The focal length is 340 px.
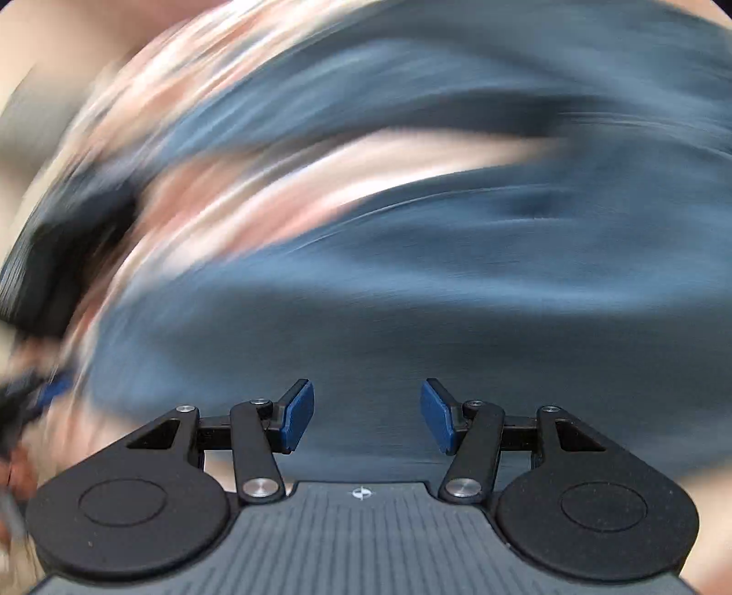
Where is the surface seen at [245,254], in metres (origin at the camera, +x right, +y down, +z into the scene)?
(-0.102, -0.053, 0.276)

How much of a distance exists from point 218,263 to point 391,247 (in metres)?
0.168

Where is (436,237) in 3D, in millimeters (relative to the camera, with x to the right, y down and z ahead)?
(40, -46, 195)

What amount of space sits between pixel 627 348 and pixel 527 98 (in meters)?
0.187

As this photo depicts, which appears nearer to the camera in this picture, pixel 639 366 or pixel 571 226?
pixel 639 366

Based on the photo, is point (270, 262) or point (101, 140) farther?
point (101, 140)

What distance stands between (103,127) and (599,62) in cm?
92.2

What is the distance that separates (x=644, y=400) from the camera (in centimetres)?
13.2

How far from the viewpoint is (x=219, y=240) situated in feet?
1.022

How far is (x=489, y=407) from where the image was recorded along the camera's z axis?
9.7 centimetres

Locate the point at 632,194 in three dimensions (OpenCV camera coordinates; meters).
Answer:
(0.154, -0.071, 0.149)

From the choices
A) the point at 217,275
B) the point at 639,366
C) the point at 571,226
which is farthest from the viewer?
the point at 217,275

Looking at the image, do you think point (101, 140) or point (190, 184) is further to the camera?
point (101, 140)

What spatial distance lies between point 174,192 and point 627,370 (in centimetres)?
52.6

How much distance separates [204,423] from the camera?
3.54 inches

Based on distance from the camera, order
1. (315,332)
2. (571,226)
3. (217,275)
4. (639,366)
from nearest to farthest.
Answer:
1. (639,366)
2. (571,226)
3. (315,332)
4. (217,275)

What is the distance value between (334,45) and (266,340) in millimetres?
372

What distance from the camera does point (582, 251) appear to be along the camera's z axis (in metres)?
0.159

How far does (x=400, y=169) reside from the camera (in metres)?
0.237

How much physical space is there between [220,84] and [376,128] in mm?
404

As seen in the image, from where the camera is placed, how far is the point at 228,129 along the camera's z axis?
38.7 centimetres

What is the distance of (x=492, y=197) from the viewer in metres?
0.187

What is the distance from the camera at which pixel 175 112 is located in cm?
51.2
